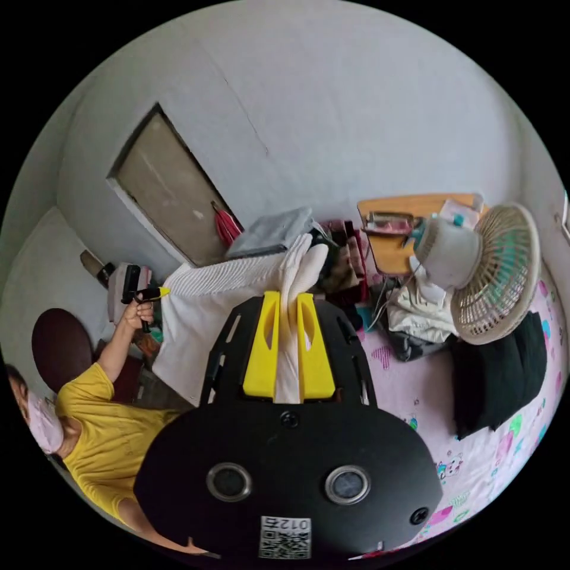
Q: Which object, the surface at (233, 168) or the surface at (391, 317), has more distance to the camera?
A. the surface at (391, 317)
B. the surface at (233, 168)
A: B
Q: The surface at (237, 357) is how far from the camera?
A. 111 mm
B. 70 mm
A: B
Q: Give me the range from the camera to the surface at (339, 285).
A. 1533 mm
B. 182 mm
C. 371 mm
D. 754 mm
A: D
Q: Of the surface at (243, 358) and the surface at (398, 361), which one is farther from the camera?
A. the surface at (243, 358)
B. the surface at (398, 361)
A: B
